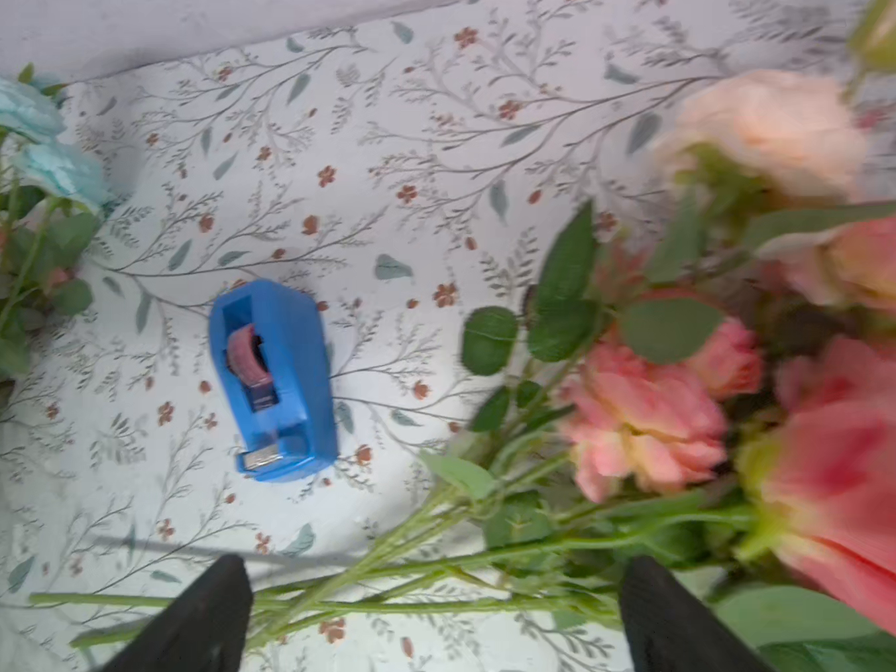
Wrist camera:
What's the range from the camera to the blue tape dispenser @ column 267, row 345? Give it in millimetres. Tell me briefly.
The estimated depth of the blue tape dispenser @ column 267, row 345 from the camera is 273mm.
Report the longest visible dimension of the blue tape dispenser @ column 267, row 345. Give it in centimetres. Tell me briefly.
At its longest, the blue tape dispenser @ column 267, row 345 measures roughly 11.9cm.
